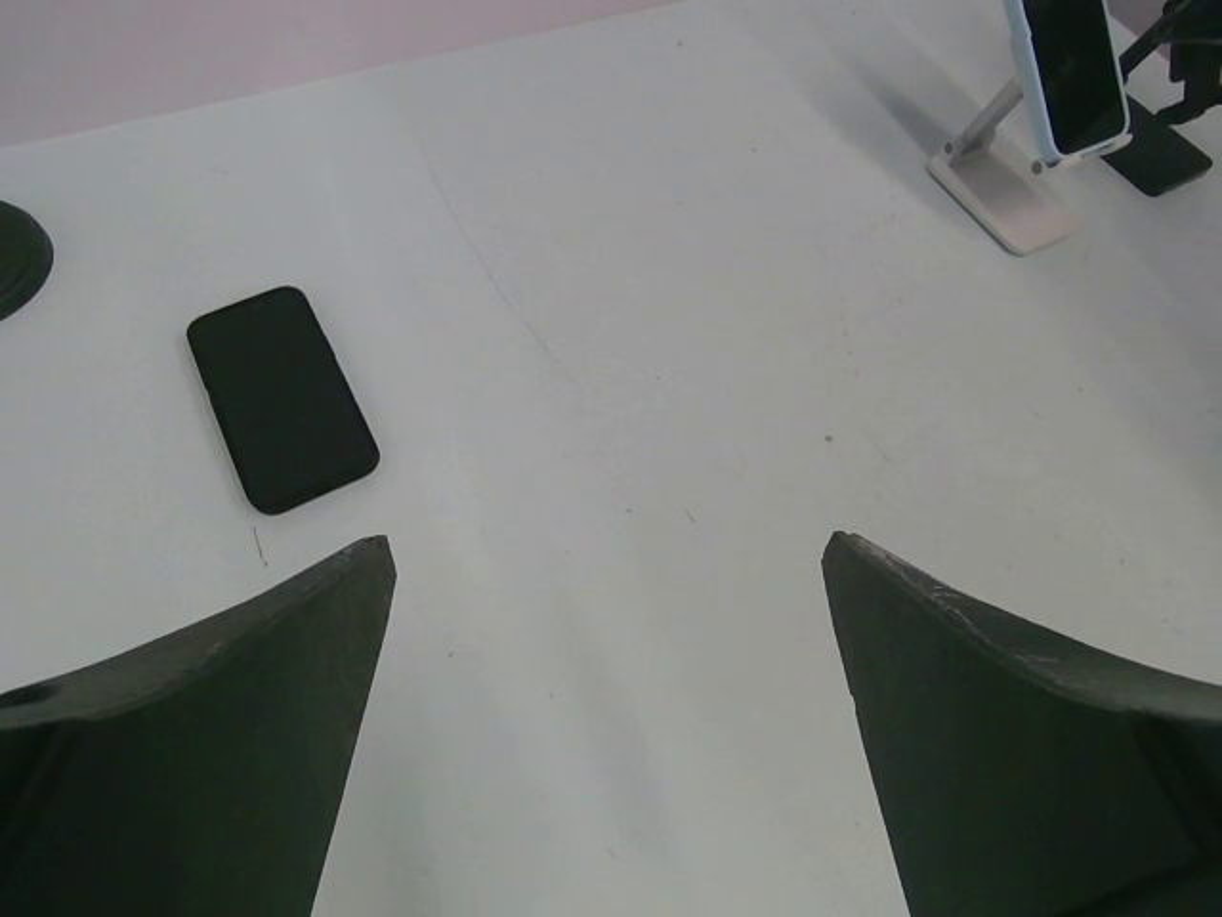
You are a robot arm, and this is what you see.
Operator: Suppose the picture is shown in a mirror. Does the phone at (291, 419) then appear on the right?
Robot: yes
Operator: If a printed copy of the photo were rotated by 180 degrees twice, where would the phone be, right or left?
Robot: left
